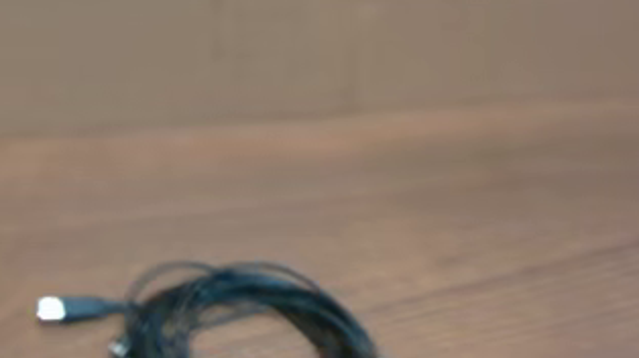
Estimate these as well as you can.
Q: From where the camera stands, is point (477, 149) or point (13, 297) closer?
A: Pretty sure it's point (13, 297).
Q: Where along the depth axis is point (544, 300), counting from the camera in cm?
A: Estimated at 45.9 cm.
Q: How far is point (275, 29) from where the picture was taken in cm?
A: Estimated at 63.0 cm.
